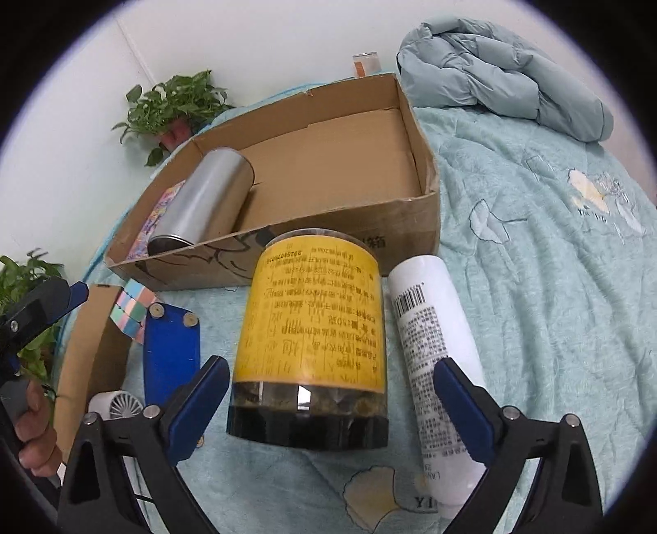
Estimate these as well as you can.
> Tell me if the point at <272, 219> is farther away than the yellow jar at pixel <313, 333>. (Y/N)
Y.
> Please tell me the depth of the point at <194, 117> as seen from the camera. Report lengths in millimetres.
723 millimetres.
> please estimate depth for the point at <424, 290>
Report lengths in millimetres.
139 millimetres.
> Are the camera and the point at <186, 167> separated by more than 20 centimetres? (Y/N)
Y.
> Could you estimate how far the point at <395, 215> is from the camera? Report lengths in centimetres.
13.9 centimetres.
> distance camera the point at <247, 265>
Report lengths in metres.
0.201 metres.
